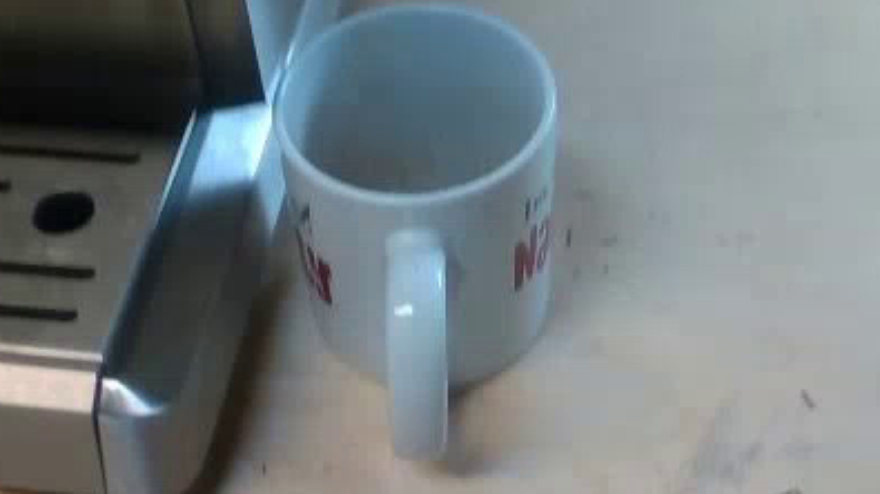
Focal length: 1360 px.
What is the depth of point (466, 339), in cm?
41.9
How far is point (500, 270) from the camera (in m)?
0.400
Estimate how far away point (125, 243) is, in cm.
41.0
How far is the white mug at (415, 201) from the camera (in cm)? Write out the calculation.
Real size ~ 13.7 cm
Edges: (415, 5), (415, 457)
Apparent size = 457 - 5 = 452 px
Distance from the camera = focal length * real size / apparent size = 1360 * 13.7 / 452 = 41.2 cm
